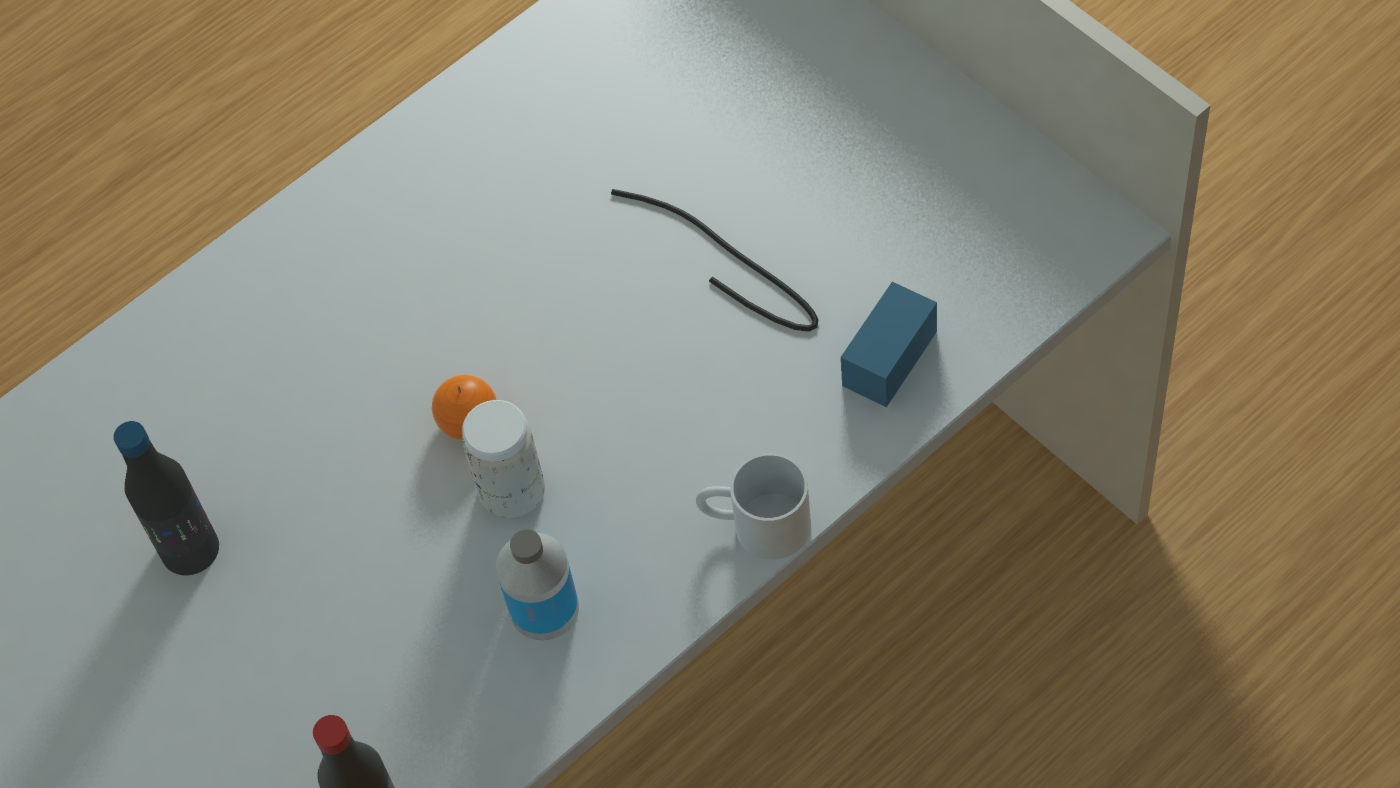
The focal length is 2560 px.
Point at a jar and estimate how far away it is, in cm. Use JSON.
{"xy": [503, 459], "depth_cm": 248.6}
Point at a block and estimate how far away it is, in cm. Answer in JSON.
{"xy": [889, 344], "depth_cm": 259.2}
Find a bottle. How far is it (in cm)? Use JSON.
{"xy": [537, 585], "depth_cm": 242.7}
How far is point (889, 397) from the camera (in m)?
2.613
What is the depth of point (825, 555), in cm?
325.0
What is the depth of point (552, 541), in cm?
245.1
